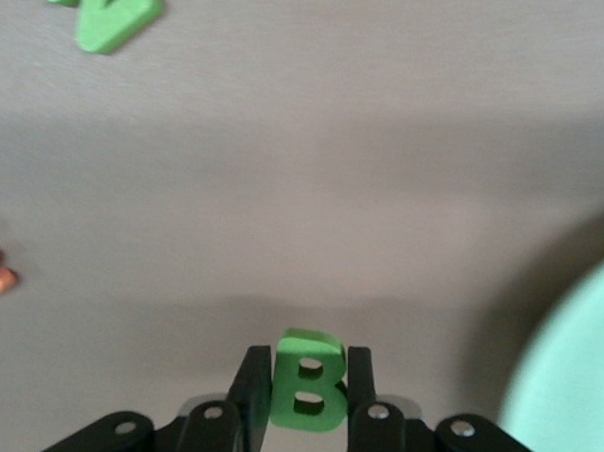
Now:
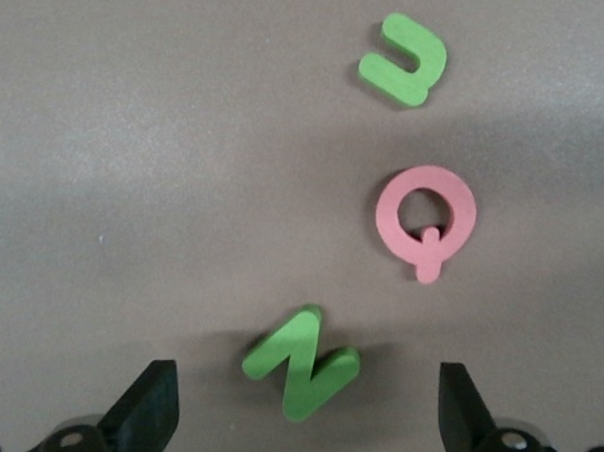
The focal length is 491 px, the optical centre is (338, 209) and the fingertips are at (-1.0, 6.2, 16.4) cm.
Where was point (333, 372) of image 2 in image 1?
out of view
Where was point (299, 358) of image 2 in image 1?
out of view
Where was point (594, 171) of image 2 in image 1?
out of view
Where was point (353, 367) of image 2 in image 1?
out of view
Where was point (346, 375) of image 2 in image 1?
[139, 4]
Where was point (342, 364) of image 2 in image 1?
out of view
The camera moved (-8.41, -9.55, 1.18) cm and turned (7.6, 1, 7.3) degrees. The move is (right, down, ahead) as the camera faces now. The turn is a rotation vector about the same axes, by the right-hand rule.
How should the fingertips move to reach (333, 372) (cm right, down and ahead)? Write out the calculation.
Match in image 1: out of view, so can't triangulate
Depth by eye ≈ 16.7 cm
Right of the camera = (x − centre x) × depth ÷ focal length = (333 − 338) × 16.7 ÷ 491 = -0.2 cm
Down from the camera = (y − centre y) × depth ÷ focal length = (372 − 209) × 16.7 ÷ 491 = 5.5 cm
From the fingertips = (right, down, depth) − fingertips = (-0.2, 5.5, 16.7) − (-1.0, 6.2, 16.4) = (0.8, -0.7, 0.3) cm
If I closed now, would that point be between the fingertips? yes
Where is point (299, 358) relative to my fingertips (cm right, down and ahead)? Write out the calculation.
Match in image 1: out of view, so can't triangulate
Depth by eye ≈ 16.6 cm
Right of the camera = (x − centre x) × depth ÷ focal length = (299 − 338) × 16.6 ÷ 491 = -1.3 cm
Down from the camera = (y − centre y) × depth ÷ focal length = (358 − 209) × 16.6 ÷ 491 = 5.0 cm
From the fingertips = (right, down, depth) − fingertips = (-1.3, 5.0, 16.6) − (-1.0, 6.2, 16.4) = (-0.3, -1.2, 0.2) cm
If I closed now, would that point be between the fingertips? maybe
